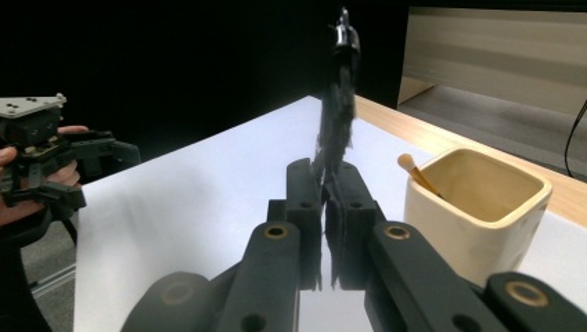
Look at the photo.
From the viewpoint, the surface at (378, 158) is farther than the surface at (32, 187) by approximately 162mm.
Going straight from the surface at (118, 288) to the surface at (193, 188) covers 174mm.
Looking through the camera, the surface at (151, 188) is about 493mm away.
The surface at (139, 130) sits 809mm from the camera.
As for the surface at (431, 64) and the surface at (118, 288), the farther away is the surface at (431, 64).
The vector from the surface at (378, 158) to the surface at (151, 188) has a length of 369mm.
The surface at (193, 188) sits 475mm from the camera.
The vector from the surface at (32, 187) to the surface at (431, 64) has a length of 1650mm.
